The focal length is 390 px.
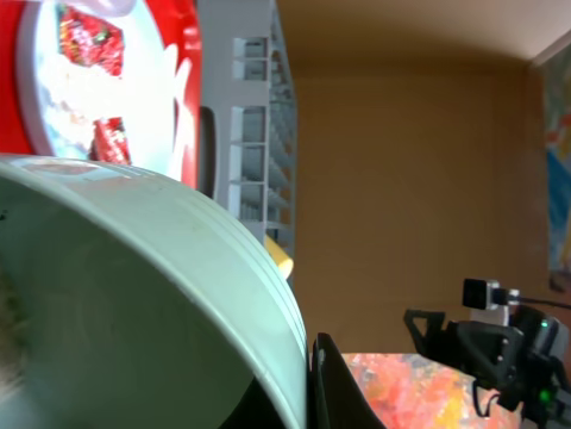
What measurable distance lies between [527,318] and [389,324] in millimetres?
556

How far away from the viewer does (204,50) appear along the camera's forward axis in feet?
1.702

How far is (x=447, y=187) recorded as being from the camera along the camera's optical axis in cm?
104.4

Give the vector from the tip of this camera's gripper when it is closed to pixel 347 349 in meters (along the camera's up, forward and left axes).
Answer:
(-0.337, 0.955, -0.168)

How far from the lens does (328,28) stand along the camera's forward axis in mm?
864

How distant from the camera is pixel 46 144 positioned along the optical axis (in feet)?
0.744

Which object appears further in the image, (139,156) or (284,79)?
(284,79)

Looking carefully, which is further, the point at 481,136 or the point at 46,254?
the point at 481,136

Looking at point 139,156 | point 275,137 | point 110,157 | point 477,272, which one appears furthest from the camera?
point 477,272

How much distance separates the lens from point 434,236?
1.042m

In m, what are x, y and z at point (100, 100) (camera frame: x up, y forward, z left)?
(0.082, 0.284, 0.133)

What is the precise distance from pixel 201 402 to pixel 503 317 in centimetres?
48.4

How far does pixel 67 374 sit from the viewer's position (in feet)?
0.414

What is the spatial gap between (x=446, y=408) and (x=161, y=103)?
243.1 cm

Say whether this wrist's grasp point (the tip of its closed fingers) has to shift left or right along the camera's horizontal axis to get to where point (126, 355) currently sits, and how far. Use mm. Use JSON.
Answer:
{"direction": "left", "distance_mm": 56}

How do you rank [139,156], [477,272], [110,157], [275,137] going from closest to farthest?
[110,157]
[139,156]
[275,137]
[477,272]

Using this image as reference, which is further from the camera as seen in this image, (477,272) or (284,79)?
(477,272)

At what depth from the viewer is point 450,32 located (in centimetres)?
87.0

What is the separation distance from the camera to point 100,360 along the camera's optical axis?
128 millimetres

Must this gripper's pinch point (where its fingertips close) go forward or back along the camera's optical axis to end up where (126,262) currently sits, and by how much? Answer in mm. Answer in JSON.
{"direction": "forward", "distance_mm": 23}

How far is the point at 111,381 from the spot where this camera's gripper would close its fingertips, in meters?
0.073

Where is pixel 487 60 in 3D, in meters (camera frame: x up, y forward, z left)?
(0.417, 1.007, -0.545)

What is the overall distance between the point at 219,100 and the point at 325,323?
73.1 centimetres

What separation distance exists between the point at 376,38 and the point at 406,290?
65.2cm

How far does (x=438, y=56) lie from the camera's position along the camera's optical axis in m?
0.988

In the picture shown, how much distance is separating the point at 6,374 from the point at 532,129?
1.223 metres

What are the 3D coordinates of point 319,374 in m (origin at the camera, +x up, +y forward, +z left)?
(-0.029, 0.070, -0.006)
